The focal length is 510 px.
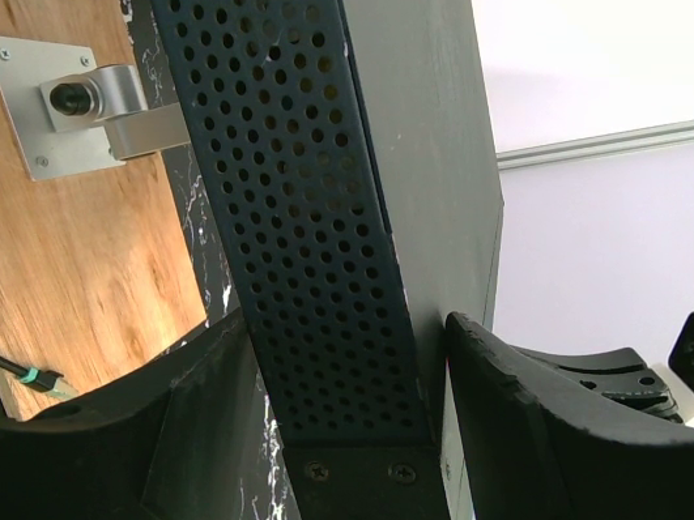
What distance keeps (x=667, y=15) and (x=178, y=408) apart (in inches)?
39.71

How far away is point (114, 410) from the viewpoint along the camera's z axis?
0.075 m

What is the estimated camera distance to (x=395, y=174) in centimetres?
11.9

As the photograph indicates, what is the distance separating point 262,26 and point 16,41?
1.182 feet

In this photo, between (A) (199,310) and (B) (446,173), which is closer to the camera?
(B) (446,173)

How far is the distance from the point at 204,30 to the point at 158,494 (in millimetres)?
88

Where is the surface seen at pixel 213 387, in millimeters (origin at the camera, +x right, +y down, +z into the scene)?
(-27, 25, 102)

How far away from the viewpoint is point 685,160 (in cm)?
89.5

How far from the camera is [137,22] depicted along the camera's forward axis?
51.4cm

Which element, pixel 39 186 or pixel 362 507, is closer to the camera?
pixel 362 507

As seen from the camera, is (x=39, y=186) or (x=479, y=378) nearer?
(x=479, y=378)

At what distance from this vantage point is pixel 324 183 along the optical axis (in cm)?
11.0

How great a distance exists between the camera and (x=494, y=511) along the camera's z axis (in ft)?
0.330

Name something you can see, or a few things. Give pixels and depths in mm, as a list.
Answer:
- perforated side panel [320, 200]: 111 mm
- metal bracket [84, 114]: 373 mm

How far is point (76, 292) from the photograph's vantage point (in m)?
0.392

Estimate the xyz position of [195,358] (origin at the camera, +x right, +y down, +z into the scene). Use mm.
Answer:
(-30, 20, 102)

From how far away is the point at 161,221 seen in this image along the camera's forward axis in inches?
19.53

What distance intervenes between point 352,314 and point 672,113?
0.989 meters
